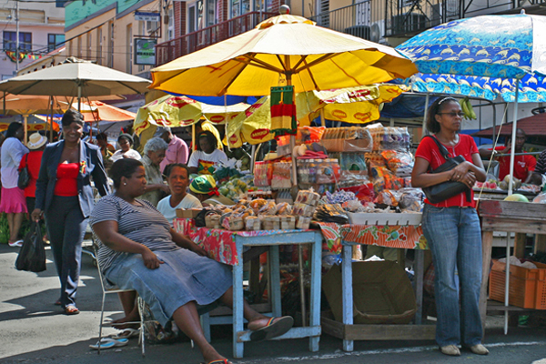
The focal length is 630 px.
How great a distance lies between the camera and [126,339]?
5.09 m

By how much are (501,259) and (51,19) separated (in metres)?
50.2

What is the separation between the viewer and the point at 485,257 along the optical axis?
16.5ft

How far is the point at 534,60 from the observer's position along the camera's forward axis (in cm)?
494

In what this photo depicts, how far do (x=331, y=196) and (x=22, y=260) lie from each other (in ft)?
10.9

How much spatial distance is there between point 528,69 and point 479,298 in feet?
5.98

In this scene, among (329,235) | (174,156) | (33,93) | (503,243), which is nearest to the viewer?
(329,235)

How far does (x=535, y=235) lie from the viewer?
6.31m

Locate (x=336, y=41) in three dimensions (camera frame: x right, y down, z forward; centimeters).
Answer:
(51, -113, 509)

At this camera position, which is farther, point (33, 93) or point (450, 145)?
point (33, 93)

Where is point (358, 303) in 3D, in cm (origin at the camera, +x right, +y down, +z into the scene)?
(72, 102, 534)

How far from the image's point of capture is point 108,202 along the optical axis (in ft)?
15.8

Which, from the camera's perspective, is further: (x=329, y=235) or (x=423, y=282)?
(x=423, y=282)

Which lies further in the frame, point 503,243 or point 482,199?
point 503,243

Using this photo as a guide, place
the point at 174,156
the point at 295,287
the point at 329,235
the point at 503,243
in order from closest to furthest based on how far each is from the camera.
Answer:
the point at 329,235, the point at 295,287, the point at 503,243, the point at 174,156

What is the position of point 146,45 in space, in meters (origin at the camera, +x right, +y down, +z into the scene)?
(-4.59, -4.98, 23.09)

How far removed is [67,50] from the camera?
36844 mm

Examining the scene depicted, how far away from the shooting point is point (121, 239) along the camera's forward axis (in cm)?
458

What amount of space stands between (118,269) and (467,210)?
2.61 m

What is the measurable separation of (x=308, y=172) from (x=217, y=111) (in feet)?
21.1

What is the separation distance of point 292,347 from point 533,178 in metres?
4.42

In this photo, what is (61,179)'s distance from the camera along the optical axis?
622cm

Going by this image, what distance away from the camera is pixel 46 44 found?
1950 inches
